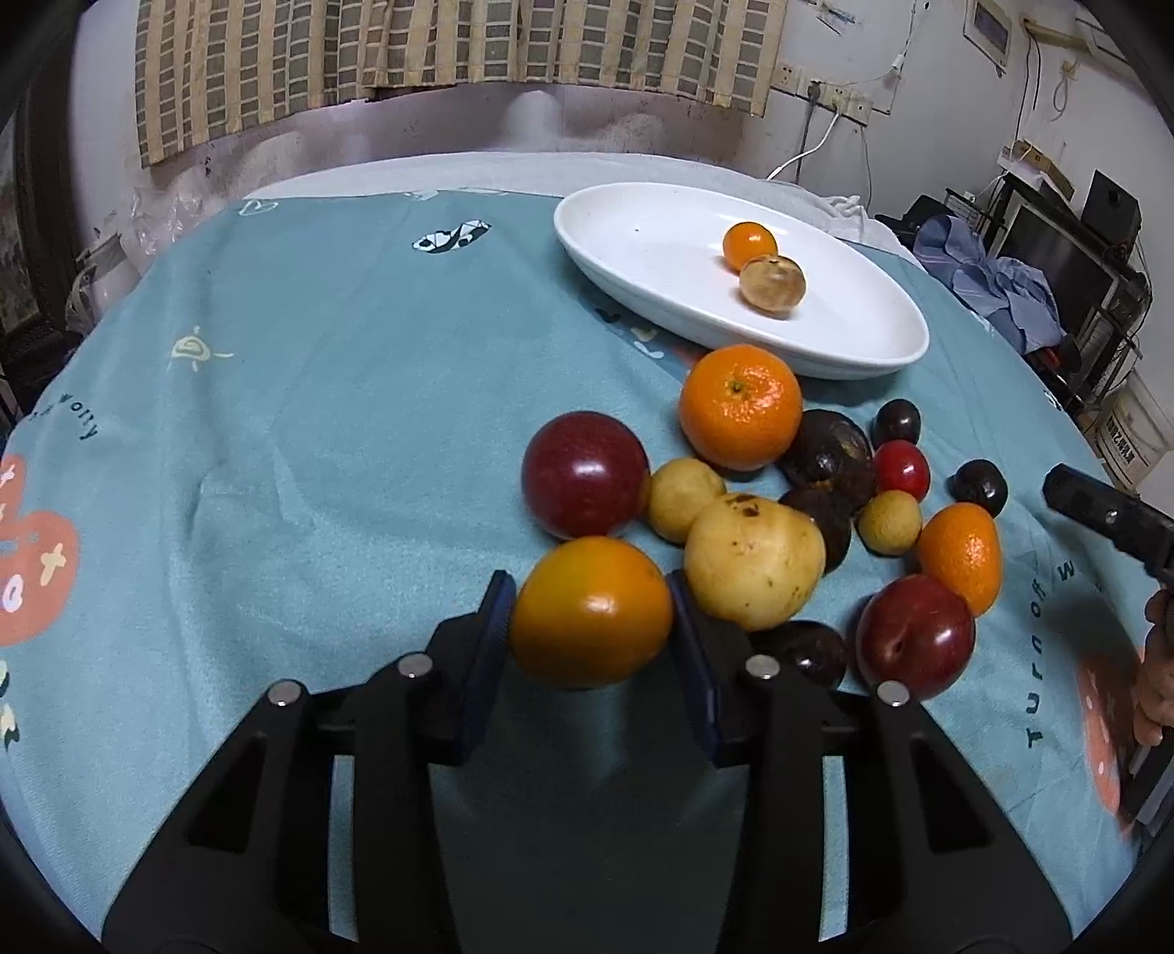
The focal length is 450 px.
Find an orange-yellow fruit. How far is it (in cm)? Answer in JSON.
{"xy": [591, 611], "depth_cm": 9.6}
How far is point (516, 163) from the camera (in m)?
0.427
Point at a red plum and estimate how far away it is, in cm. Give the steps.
Location: (585, 474)
Edge pixels: (520, 481), (649, 466)
Apparent size = √((649 − 520)² + (481 − 466)²) = 130 px
True size ≈ 3.7 cm
Distance from the camera = focal length × true size ÷ apparent size = 450 × 3.7 ÷ 130 = 12.8 cm
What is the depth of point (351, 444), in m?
0.153
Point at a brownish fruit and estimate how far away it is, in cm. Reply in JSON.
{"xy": [771, 285], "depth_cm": 23.2}
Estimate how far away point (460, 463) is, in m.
0.154
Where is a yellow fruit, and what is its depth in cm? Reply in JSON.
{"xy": [754, 562], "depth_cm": 9.8}
